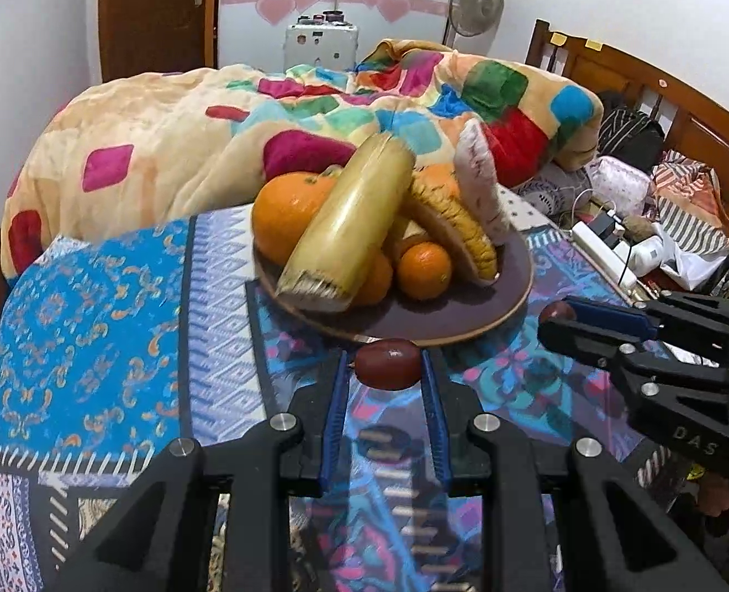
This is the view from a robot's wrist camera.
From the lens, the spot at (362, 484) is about 13.4 cm away.
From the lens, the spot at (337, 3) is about 138.9 cm away.
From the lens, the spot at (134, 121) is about 44.5 cm away.
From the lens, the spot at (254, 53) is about 148.1 cm away.
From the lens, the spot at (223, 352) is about 17.9 cm away.
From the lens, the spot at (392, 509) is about 12.6 cm away.
